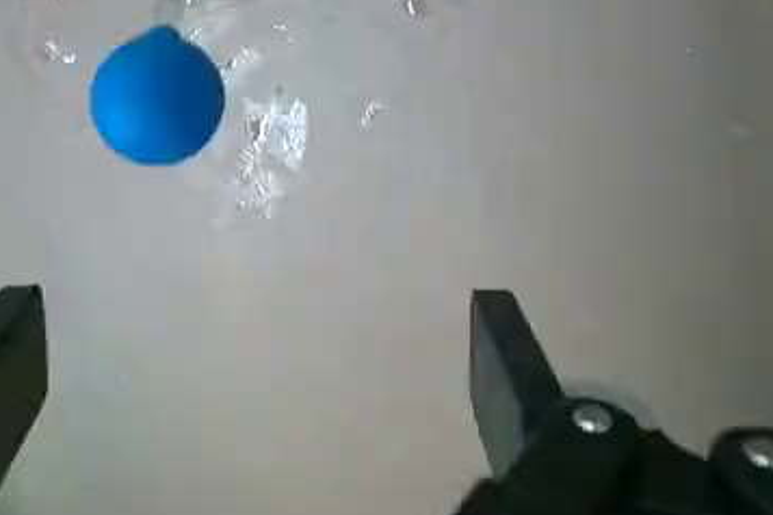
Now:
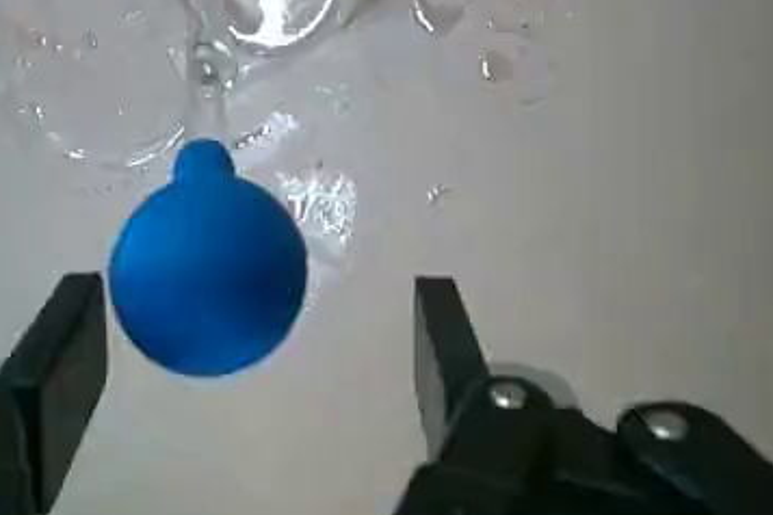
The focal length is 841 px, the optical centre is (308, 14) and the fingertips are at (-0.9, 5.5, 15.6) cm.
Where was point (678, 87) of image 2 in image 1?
[559, 18]
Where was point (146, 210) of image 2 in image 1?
[113, 60]
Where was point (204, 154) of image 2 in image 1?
[159, 29]
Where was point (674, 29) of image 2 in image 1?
out of view
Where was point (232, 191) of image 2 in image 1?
[175, 47]
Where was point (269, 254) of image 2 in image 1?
[199, 88]
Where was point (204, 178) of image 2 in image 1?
[156, 39]
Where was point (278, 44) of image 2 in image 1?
out of view
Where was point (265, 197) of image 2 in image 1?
[196, 47]
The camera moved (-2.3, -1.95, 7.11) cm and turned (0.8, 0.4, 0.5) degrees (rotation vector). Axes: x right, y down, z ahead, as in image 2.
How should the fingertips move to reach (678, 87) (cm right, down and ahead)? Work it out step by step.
Match in image 1: (559, 18)
Lens distortion: small
Without the rotation = (559, 18) rotated by (-0.8, -0.4, -0.5) degrees = (553, 28)
Shift in x = 553 - 678 = -125 px
Pixels from centre = 553 - 308 = 245 px
Depth = (focal length · move right - pixels from centre · move ahead) / shift = (841 · (-2.3) - 245 · 7.11) / (-125) = (-1934.3 - 1741.95) / (-125) = -3676.25 / (-125) = 29.4 cm
Right of the camera = (x - centre x) · depth / focal length = (678 - 308) · 29.4 / 841 = 12.9 cm
Down from the camera = (y - centre y) · depth / focal length = (87 - 14) · 29.4 / 841 = 2.6 cm
From the fingertips = (right, down, depth) - fingertips = (12.9, 2.6, 29.4) - (-0.9, 5.5, 15.6) = (13.8, -2.9, 13.8) cm
Is that point where the fingertips would close? no
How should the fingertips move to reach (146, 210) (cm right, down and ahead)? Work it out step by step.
Match in image 1: (113, 60)
Lens distortion: small
Without the rotation = (113, 60) rotated by (-0.8, -0.4, -0.5) degrees = (107, 74)
Shift in y = 74 - 210 = -136 px
Pixels from centre = 74 - 14 = 60 px
Depth = (focal length · move down - pixels from centre · move ahead) / shift = (841 · (-1.95) - 60 · 7.11) / (-136) = (-1639.95 - 426.6) / (-136) = -2066.55 / (-136) = 15.2 cm
Right of the camera = (x - centre x) · depth / focal length = (146 - 308) · 15.2 / 841 = -2.9 cm
Down from the camera = (y - centre y) · depth / focal length = (210 - 14) · 15.2 / 841 = 3.5 cm
From the fingertips = (right, down, depth) - fingertips = (-2.9, 3.5, 15.2) - (-0.9, 5.5, 15.6) = (-2.0, -2.0, -0.4) cm
Is that point where the fingertips would close? no
